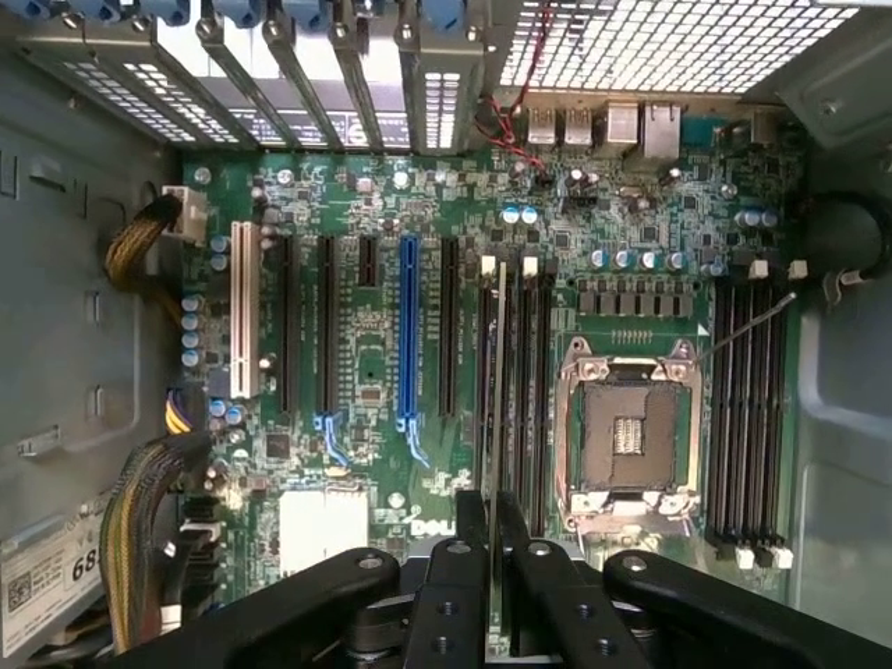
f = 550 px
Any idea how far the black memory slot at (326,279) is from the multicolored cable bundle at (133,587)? 15 cm
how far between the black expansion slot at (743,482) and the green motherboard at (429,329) 19 cm
